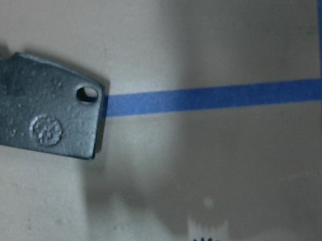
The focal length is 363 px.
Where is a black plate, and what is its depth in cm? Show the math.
Pixel: (16, 113)
Edge pixels: (2, 144), (19, 53)
Span in the image = √((19 - 2)² + (144 - 53)²) = 93 px
True span ≈ 4.1 cm
Depth = focal length × true span / span in the image = 363 × 4.1 / 93 = 16.0 cm
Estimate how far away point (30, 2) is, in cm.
16.0
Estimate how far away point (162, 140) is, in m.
0.170
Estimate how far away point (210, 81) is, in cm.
16.5
